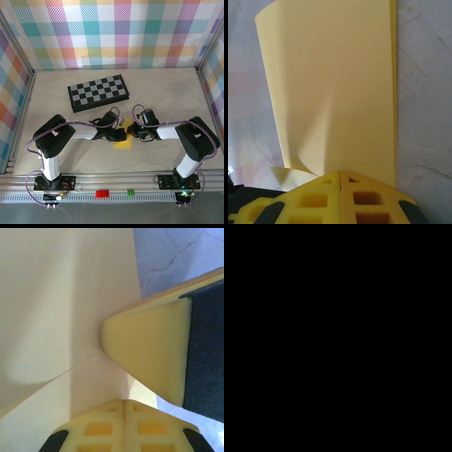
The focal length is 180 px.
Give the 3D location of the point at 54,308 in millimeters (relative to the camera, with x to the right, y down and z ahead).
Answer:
(-21, -11, 67)

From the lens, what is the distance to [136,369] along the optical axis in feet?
0.215

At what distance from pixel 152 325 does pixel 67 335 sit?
3.4 cm

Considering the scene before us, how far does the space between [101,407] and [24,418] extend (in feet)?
0.099

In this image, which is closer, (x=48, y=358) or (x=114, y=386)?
(x=48, y=358)

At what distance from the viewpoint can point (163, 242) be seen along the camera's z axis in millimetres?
99

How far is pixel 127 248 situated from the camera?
8.4cm

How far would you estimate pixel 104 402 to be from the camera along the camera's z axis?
3.44 inches

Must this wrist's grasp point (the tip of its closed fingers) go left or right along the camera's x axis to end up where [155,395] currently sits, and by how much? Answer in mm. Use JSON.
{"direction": "right", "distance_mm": 20}

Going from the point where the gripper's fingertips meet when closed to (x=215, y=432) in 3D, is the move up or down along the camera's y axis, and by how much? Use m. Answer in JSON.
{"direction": "down", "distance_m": 0.064}

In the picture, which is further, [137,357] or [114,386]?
[114,386]

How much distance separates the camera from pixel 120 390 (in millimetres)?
93

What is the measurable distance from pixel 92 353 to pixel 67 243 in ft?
0.142

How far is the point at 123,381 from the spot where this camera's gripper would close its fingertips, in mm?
14

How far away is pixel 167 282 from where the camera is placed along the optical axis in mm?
106

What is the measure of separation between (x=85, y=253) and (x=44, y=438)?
0.240ft

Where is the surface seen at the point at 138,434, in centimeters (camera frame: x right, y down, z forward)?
(0.9, 3.2, 6.1)

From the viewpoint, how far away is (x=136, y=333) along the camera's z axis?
6.2 cm

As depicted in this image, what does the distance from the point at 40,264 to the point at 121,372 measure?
0.058m

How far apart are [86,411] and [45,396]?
0.068 ft

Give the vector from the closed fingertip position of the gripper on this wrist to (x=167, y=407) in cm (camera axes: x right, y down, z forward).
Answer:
(3.2, 1.1, 3.1)

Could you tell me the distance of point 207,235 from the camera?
128 mm

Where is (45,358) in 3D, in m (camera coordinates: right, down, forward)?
(-0.024, 0.007, 0.068)

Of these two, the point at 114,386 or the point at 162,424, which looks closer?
the point at 162,424

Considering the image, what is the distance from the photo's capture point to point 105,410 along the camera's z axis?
0.078 m
